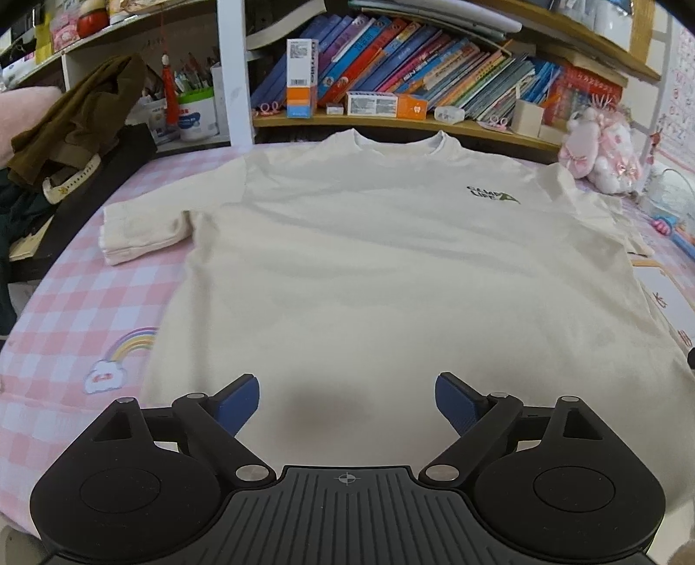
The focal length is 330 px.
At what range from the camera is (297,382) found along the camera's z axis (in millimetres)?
190

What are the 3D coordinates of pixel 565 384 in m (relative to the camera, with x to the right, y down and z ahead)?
(0.154, 0.061, 0.189)

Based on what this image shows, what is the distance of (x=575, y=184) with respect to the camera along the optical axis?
471mm

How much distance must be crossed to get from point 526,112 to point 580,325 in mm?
507

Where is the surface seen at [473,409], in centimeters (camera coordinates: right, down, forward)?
(4.3, 3.8, 10.2)

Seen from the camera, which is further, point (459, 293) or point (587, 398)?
point (459, 293)

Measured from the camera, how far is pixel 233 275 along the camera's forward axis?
0.255m

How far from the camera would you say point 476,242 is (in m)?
0.297

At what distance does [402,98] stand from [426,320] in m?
0.452

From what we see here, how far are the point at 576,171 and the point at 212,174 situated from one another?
25.35 inches

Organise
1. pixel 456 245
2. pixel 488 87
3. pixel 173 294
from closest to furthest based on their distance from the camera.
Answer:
pixel 173 294 < pixel 456 245 < pixel 488 87

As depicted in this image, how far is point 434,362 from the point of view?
203mm

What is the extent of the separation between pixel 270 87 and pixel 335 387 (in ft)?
1.833

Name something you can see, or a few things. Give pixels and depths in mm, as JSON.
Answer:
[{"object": "cream T-shirt", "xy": [391, 269], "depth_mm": 264}, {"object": "pink checked table cover", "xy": [86, 312], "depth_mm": 223}, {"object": "small dark chest logo", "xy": [493, 197], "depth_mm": 374}]

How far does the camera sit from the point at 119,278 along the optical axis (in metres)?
0.255

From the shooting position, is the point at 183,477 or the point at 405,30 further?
the point at 405,30

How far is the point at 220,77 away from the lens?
45.8cm

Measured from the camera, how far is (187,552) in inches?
1.40
